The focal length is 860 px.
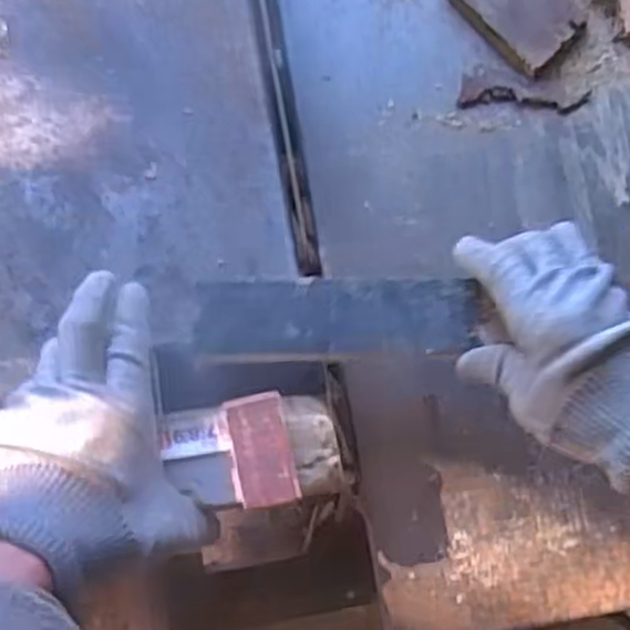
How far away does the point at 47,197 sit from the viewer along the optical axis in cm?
59.3

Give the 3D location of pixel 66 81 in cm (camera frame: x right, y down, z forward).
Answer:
(-16.0, -15.1, 61.3)

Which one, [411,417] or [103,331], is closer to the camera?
[103,331]

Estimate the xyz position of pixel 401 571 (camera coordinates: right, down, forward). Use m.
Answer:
(0.055, 0.164, 0.535)

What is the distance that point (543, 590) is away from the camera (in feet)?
1.74

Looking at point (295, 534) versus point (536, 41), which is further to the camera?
point (295, 534)

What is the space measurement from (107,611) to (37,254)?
0.784 feet

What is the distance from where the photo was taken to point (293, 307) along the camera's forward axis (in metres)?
0.52

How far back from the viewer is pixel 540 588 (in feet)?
1.74

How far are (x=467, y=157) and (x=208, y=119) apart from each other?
17.6 centimetres

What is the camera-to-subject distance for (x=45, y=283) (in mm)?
584

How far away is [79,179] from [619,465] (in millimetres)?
390

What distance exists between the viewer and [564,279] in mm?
437

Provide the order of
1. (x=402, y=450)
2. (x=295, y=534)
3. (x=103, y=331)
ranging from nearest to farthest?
(x=103, y=331) < (x=402, y=450) < (x=295, y=534)

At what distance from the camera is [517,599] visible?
0.53 metres

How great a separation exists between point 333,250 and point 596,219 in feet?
0.60

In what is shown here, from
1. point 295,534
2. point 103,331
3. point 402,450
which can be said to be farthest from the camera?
point 295,534

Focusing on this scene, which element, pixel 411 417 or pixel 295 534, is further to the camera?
pixel 295 534

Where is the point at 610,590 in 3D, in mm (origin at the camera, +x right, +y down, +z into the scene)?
(193, 180, 529)

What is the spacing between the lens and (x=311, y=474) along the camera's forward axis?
0.49m

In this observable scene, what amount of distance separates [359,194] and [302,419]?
17.1cm

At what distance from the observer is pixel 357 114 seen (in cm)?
60.3

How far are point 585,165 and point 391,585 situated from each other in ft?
1.04
